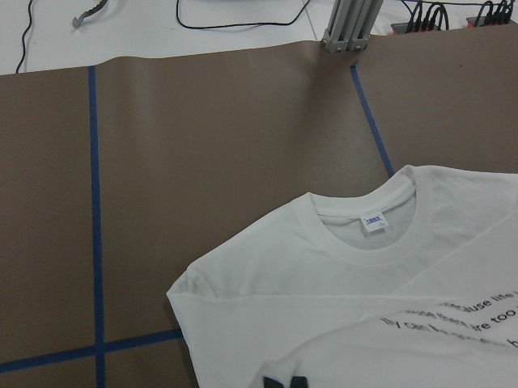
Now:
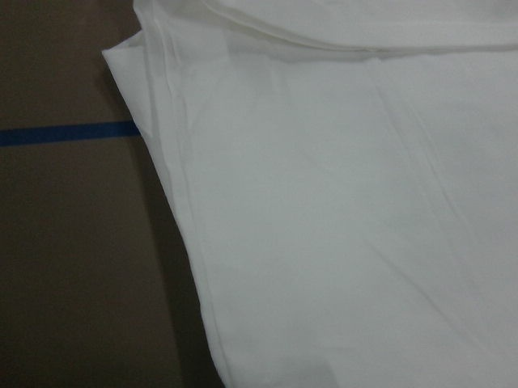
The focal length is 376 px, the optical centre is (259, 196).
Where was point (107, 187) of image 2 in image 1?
[169, 367]
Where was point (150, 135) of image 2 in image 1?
[189, 336]
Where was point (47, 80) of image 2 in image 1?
[140, 307]
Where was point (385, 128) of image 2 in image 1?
[318, 319]
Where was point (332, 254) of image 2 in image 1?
out of view
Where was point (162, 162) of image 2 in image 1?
[194, 352]
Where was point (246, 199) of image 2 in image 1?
[235, 372]
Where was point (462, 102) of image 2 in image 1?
[373, 294]
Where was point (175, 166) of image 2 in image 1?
[200, 354]
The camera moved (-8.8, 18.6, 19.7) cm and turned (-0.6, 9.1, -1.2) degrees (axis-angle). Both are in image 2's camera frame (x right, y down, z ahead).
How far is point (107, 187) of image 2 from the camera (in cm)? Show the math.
Same point in image 1: (169, 367)
Lens distortion: small
Corrected for the turn = (169, 367) rotated by (0.6, -9.1, 1.2) degrees = (100, 369)
Shift in y = 369 − 187 = 182 px
Pixels from centre = 369 − 196 = 173 px
Depth = (focal length × move down − pixels from centre × move ahead) / shift = (376 × 18.6 − 173 × 19.7) / 182 = (6993.6 − 3408.1) / 182 = 3585.5 / 182 = 19.7 cm
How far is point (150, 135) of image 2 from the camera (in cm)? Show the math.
Same point in image 1: (189, 336)
Lens distortion: small
Corrected for the turn = (189, 336) rotated by (0.6, -9.1, 1.2) degrees = (122, 335)
Shift in y = 335 − 135 = 200 px
Pixels from centre = 335 − 196 = 139 px
Depth = (focal length × move down − pixels from centre × move ahead) / shift = (376 × 18.6 − 139 × 19.7) / 200 = (6993.6 − 2738.3) / 200 = 4255.3 / 200 = 21.3 cm
